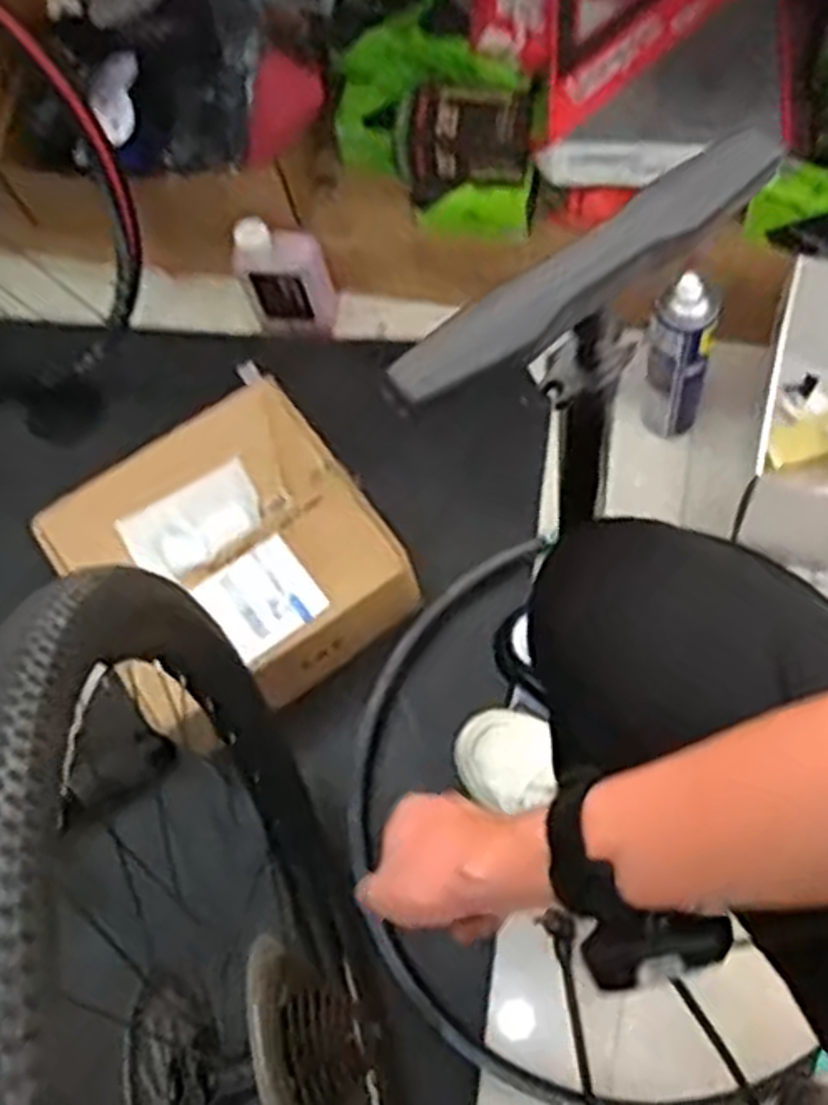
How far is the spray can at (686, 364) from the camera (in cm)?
107.8
